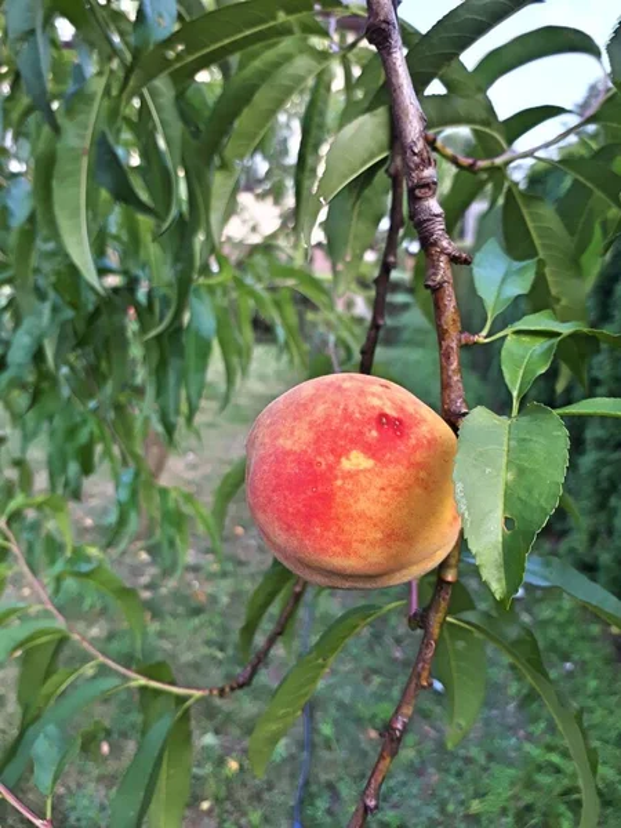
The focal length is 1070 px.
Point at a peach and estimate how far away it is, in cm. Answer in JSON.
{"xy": [353, 482], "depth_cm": 32.4}
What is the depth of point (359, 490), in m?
0.323
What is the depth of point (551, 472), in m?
0.285
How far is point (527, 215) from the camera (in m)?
0.444
